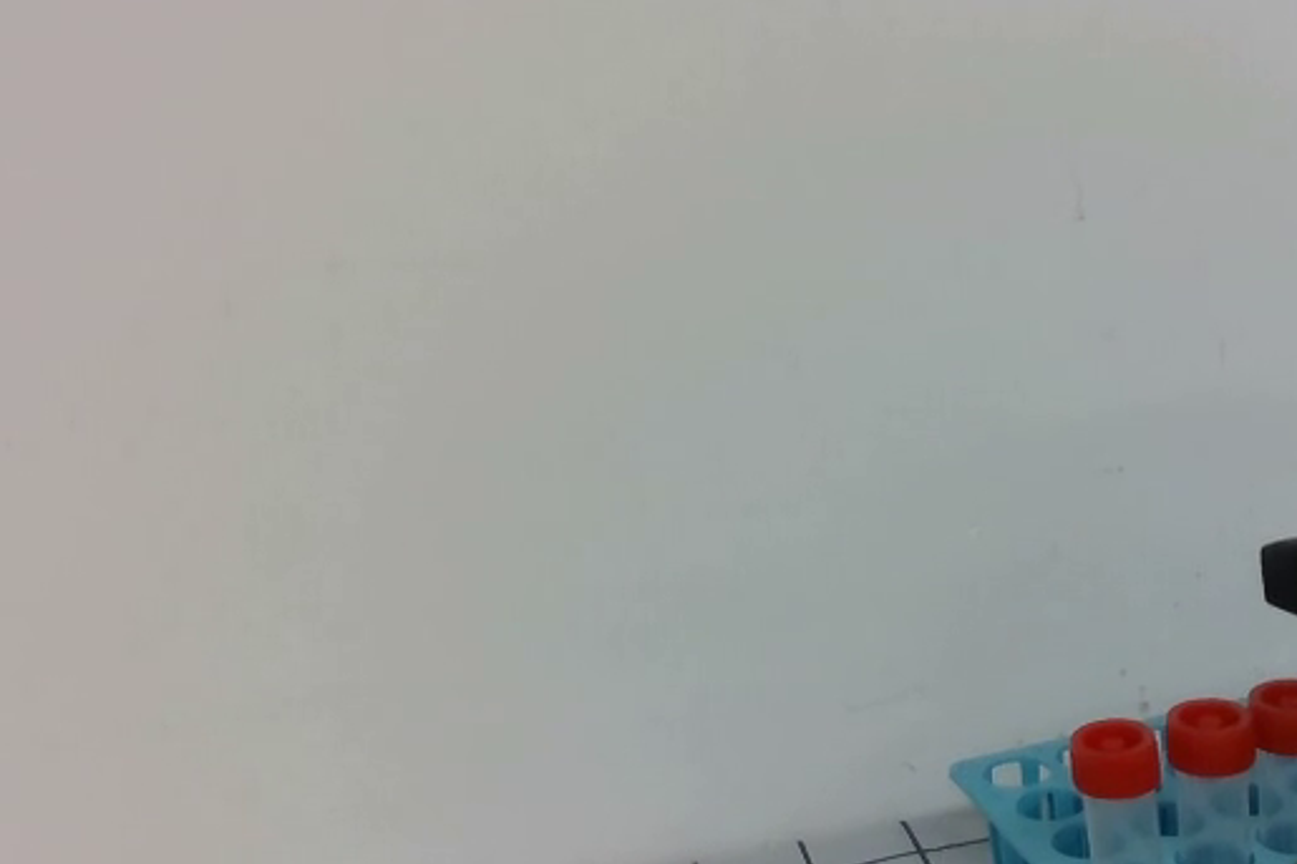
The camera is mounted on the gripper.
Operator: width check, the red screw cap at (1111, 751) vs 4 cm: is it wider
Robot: no
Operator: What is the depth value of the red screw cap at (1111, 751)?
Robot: approx. 51.0 cm
